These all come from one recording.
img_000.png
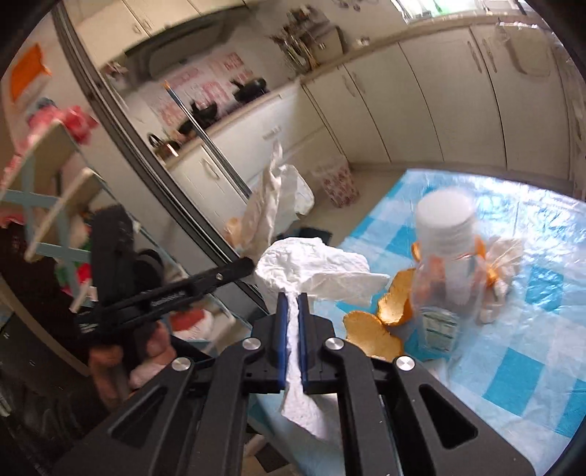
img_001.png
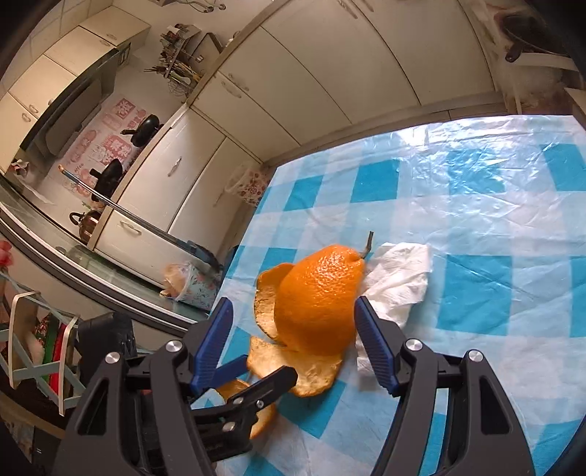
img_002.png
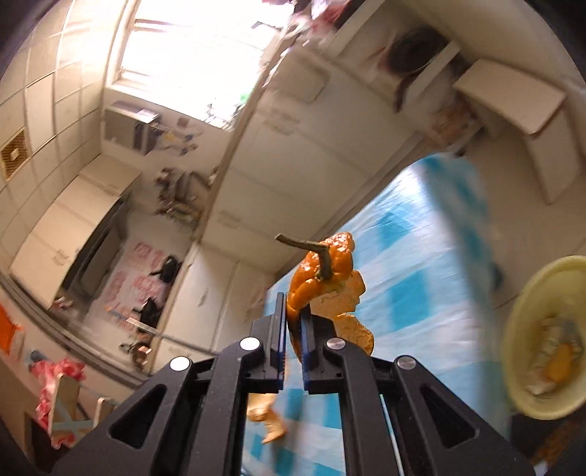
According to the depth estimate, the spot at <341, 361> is 0.2 ft from the camera.
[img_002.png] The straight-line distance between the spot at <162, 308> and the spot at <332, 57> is 5.8 ft.
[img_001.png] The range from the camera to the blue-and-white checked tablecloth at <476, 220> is 0.4 ft.
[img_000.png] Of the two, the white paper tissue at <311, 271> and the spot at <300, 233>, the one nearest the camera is the white paper tissue at <311, 271>.
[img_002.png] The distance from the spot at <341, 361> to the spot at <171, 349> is 4.6 ft.
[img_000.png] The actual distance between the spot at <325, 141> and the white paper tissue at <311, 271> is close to 4.8 ft.
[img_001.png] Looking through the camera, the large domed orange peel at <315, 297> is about 0.5 ft away.
